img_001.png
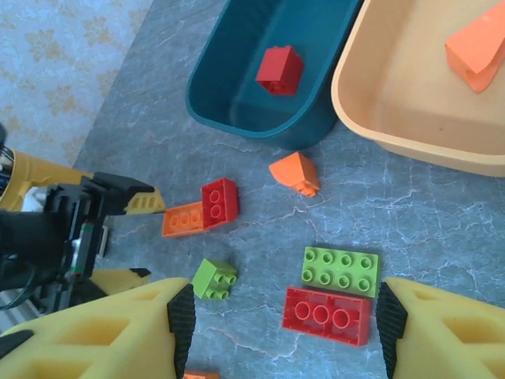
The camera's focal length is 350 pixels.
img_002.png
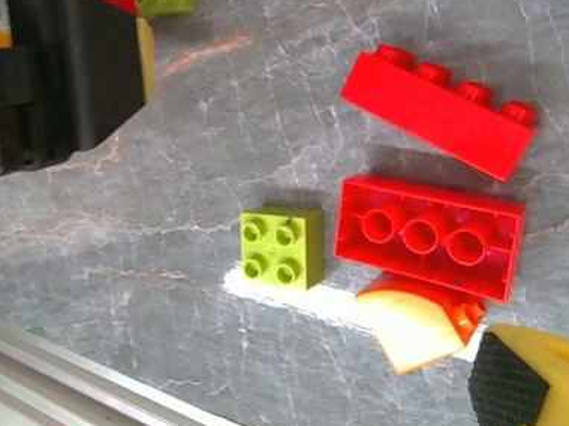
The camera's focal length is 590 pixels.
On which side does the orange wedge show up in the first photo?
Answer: right
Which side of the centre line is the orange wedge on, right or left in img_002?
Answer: right
